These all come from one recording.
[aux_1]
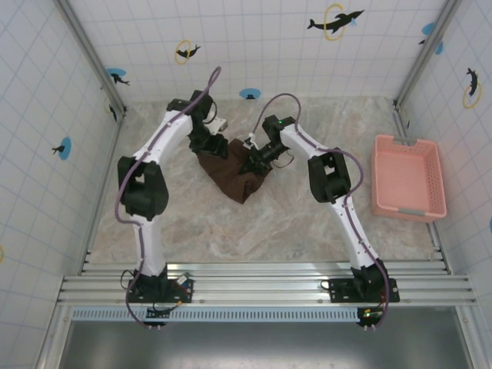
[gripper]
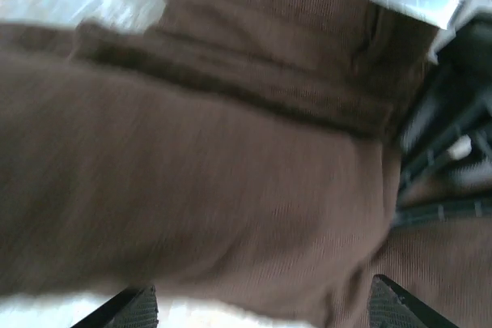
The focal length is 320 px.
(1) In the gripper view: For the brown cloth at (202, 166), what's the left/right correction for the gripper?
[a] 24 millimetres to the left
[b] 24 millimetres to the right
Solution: [a]
